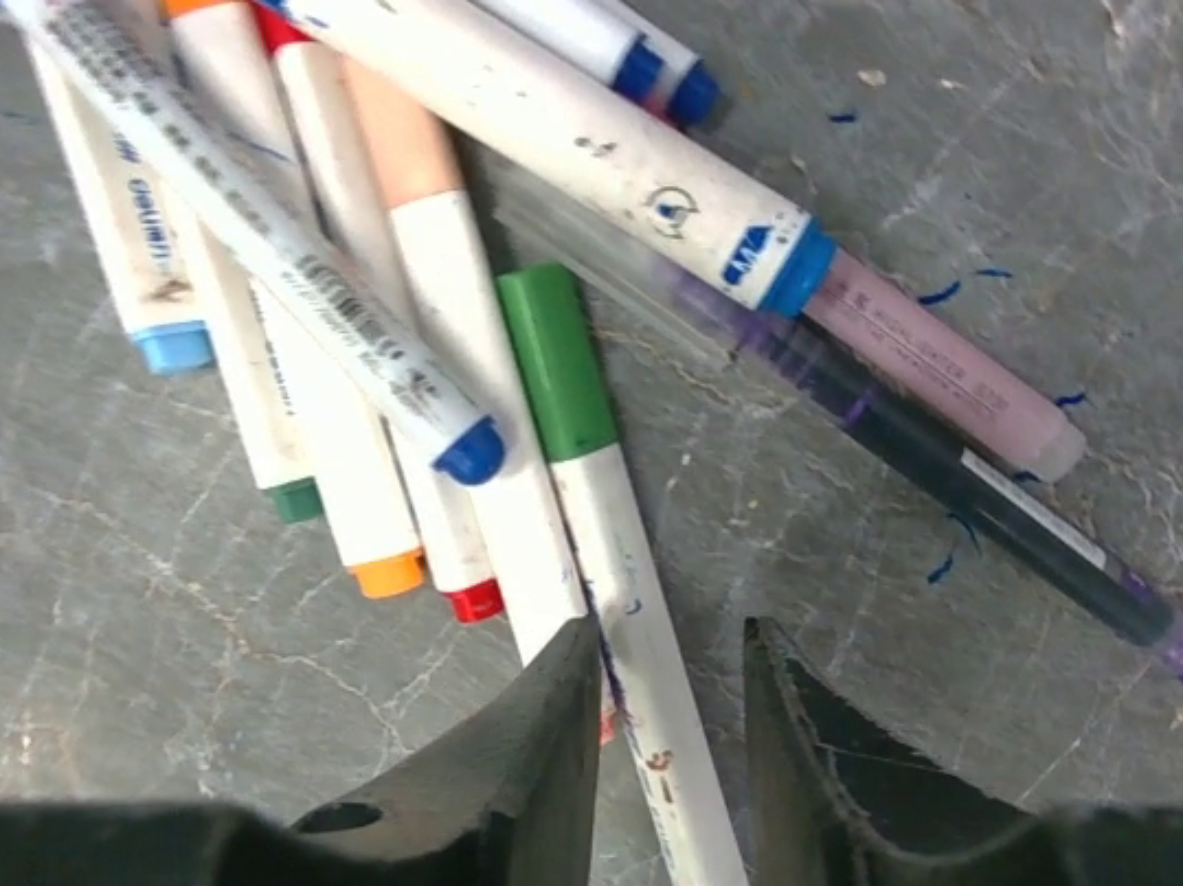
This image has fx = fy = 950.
Depth estimate for the green cap at column 541, row 305, please. Tell me briefly.
Looks like 14.7 cm.

Width across the green cap at column 541, row 305, please. Tell me briefly.
Looks like 1.2 cm.

What does the green cap at column 541, row 305 measure lengthwise? Tell me briefly.
I make the green cap at column 541, row 305 about 3.0 cm.

